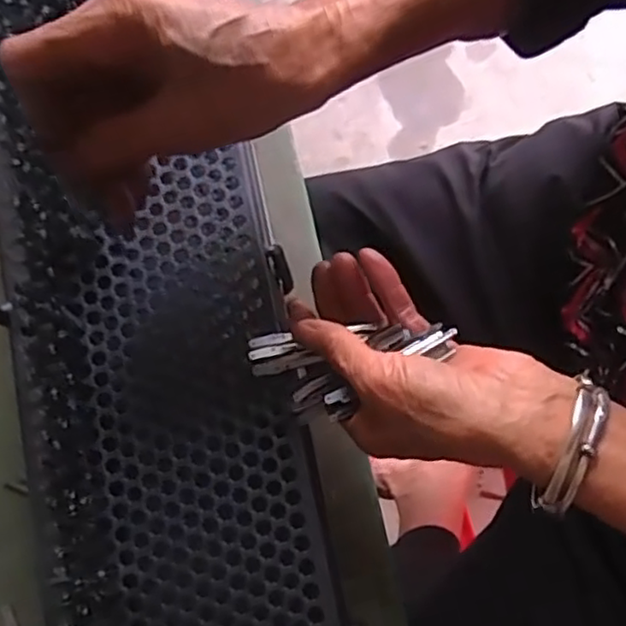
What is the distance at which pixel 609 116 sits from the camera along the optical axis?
49.0cm

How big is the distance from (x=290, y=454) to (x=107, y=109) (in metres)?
0.18

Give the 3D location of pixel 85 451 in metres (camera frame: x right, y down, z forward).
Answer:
(-0.116, 0.073, 0.357)

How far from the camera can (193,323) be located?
377 millimetres

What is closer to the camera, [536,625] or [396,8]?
[396,8]

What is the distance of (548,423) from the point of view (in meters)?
0.27

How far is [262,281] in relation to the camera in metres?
0.38

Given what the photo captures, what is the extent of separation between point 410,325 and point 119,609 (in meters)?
0.20

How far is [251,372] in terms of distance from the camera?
0.36 m

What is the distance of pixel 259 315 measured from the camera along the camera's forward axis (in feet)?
1.22

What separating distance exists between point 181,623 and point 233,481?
0.246 ft

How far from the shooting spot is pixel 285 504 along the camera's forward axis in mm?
341

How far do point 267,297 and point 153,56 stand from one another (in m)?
0.13

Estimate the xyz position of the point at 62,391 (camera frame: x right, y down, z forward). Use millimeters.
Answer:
(-123, 41, 352)

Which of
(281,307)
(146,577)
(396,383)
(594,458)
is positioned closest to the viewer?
(594,458)

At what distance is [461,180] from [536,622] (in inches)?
13.10

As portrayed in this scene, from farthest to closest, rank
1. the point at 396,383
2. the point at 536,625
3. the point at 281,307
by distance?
the point at 536,625 → the point at 281,307 → the point at 396,383

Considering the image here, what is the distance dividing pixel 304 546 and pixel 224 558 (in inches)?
1.60

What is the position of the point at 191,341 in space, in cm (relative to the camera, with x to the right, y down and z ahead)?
(-6.3, 1.7, 37.4)

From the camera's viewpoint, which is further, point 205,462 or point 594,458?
point 205,462

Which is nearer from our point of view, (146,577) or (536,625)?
(146,577)

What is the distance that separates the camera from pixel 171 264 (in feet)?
1.27

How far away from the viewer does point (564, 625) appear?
0.46 metres
